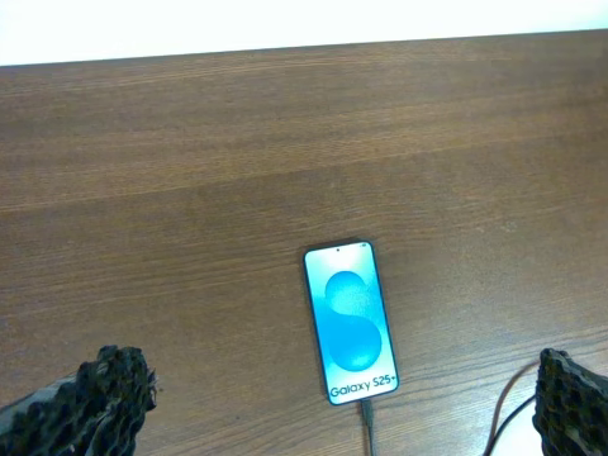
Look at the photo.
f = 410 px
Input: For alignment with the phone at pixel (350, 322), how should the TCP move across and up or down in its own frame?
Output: left 0.1 cm, down 20.0 cm
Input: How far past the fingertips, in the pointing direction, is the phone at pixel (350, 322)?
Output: 26.8 cm
